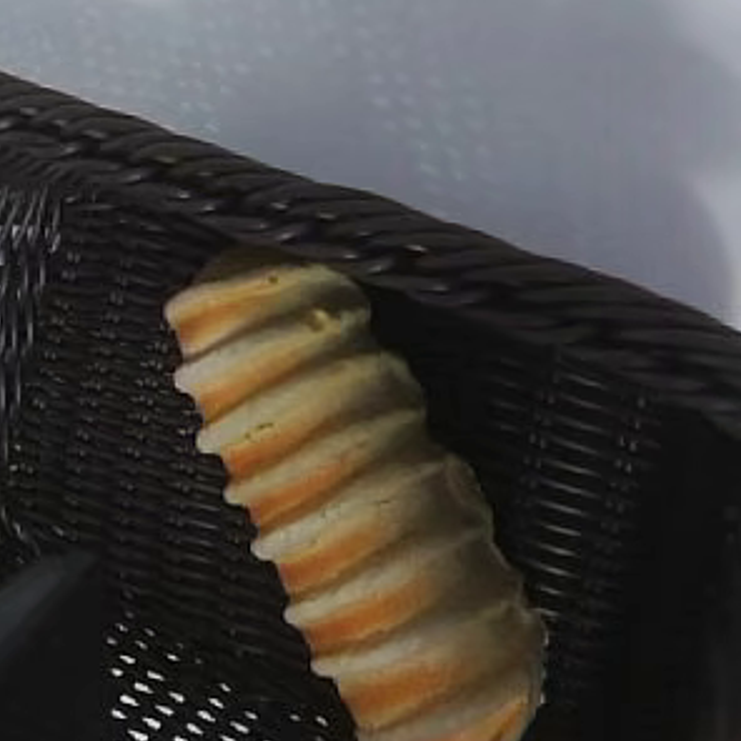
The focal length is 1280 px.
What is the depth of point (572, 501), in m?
0.354
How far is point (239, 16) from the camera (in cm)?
39.7
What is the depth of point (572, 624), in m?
0.355
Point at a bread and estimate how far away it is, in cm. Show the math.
Location: (406, 604)
Opposite edges: (271, 560), (463, 462)
Size in the image = √((463 − 271)² + (560 − 462)²) = 216 px
Actual size ≈ 5.7 cm
Depth = focal length × actual size ÷ size in the image = 1280 × 5.7 ÷ 216 = 33.8 cm
